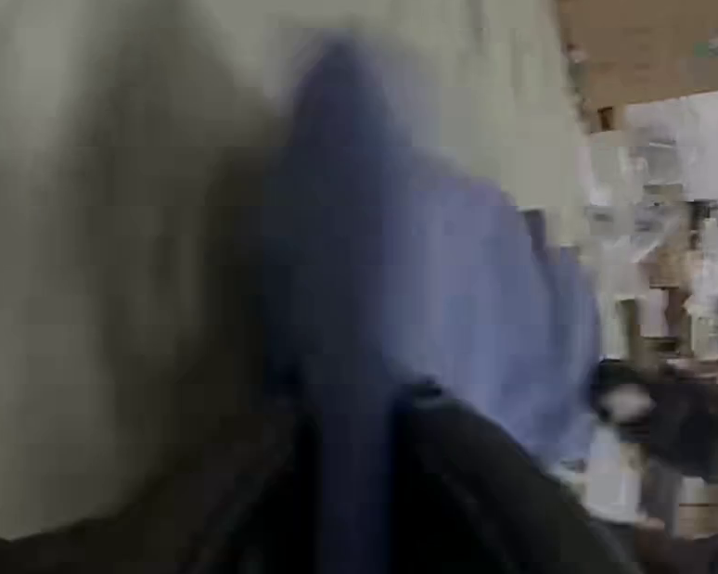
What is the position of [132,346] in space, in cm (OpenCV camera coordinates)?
(-4.3, 1.3, 9.7)

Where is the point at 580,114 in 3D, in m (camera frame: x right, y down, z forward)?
(0.368, -0.268, 0.785)

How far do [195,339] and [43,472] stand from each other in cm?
4.3

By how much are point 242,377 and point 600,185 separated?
804 mm

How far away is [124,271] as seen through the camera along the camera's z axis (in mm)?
95

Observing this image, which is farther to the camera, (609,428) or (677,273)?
(677,273)

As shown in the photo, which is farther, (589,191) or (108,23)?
(589,191)

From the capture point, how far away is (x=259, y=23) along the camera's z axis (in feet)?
0.408

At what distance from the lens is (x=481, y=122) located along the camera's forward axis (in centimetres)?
28.8

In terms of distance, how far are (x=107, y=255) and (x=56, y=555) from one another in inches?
2.13

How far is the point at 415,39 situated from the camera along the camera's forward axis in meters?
0.212

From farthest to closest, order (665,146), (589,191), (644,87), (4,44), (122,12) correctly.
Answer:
(665,146) > (644,87) > (589,191) > (122,12) > (4,44)

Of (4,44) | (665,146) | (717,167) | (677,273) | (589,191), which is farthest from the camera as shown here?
(717,167)

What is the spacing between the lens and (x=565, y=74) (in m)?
0.686

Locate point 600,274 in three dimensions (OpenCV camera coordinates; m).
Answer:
(0.349, -0.005, 0.721)

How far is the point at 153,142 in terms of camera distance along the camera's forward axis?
3.91 inches

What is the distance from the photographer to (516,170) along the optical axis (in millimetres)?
350

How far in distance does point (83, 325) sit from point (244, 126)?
0.062 meters

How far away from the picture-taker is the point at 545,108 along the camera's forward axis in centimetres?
48.5

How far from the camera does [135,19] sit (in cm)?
9.2

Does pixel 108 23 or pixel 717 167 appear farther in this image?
pixel 717 167

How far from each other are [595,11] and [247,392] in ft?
2.800

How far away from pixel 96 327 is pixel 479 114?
0.251 m
